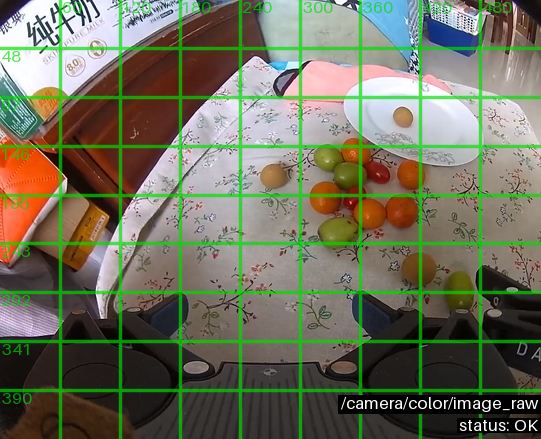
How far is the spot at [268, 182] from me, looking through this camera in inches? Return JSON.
{"value_in": 10.6}
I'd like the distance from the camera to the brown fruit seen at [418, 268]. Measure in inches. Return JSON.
{"value_in": 7.1}
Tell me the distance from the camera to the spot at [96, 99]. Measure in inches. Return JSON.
{"value_in": 8.3}
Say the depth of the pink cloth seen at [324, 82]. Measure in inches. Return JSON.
{"value_in": 13.5}
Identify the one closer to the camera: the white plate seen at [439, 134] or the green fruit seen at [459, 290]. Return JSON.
{"value": "green fruit"}
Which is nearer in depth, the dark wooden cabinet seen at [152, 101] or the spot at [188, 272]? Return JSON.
{"value": "spot at [188, 272]"}
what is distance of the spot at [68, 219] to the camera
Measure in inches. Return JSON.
{"value_in": 13.1}
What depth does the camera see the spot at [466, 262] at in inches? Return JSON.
{"value_in": 7.3}
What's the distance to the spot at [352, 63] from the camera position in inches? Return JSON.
{"value_in": 17.0}
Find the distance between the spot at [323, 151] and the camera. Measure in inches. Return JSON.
{"value_in": 10.2}
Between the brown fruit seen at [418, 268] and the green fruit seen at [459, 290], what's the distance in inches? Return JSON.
{"value_in": 1.7}
